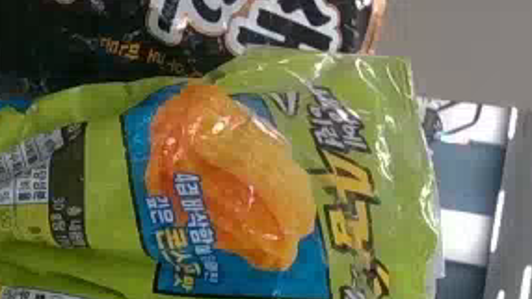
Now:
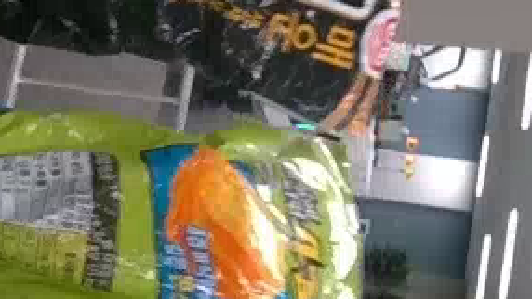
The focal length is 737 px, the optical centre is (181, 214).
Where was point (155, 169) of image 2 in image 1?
moved
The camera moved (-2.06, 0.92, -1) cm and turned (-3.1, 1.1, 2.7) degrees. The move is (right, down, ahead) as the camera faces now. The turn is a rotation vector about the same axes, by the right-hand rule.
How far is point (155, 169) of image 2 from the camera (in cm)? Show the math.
In image 1: it moved, so can't triangulate
Estimated depth: about 23.9 cm
